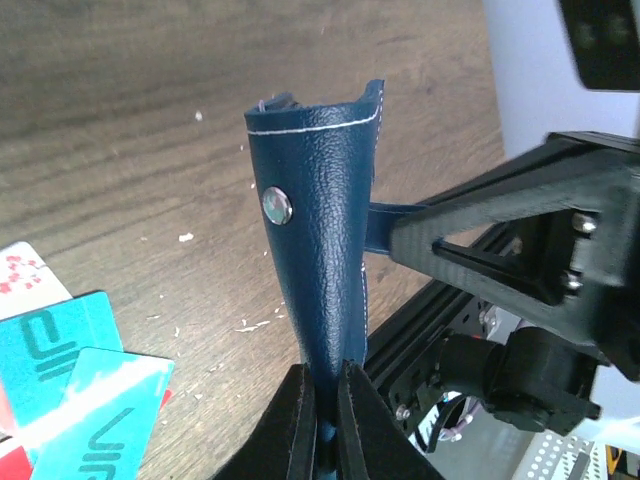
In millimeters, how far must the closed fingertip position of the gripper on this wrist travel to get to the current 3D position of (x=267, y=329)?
204

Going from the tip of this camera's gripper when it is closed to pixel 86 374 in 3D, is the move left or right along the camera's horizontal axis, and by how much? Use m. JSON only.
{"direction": "left", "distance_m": 0.130}

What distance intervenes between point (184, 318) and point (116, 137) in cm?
11.5

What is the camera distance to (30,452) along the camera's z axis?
7.74 inches

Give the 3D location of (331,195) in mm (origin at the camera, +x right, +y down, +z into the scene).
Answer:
(1, -8, 65)

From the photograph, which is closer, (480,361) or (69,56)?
(69,56)

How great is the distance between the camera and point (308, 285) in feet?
0.229

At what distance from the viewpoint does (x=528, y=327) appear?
1.230 ft

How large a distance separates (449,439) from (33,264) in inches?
17.89

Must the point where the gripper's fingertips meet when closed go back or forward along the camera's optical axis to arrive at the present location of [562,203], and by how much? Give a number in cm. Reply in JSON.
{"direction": "forward", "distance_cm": 2.7}

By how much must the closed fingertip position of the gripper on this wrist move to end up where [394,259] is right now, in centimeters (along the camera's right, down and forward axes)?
(2.6, -2.9, 5.6)

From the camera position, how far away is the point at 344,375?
0.083 metres

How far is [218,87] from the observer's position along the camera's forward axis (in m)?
0.259

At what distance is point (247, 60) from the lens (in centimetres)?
27.3

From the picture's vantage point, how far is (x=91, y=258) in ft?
0.698

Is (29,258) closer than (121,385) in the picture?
Yes

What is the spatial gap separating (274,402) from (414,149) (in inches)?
14.77

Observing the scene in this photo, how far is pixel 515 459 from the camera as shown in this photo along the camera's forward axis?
609 millimetres

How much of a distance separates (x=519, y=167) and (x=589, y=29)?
50 mm

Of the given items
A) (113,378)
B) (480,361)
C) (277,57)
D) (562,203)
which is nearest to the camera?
(562,203)

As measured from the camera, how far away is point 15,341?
0.625 feet

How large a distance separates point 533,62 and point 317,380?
1.994 feet

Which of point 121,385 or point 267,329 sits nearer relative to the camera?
point 121,385

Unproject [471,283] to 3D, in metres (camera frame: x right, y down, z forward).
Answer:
(0.054, 0.015, 0.144)

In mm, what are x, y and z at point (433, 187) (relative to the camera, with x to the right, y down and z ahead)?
(122, -62, 435)

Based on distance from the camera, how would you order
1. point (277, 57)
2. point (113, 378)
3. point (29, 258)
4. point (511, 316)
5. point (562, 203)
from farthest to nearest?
point (511, 316) > point (277, 57) > point (113, 378) > point (29, 258) > point (562, 203)

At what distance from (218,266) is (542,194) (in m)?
0.201
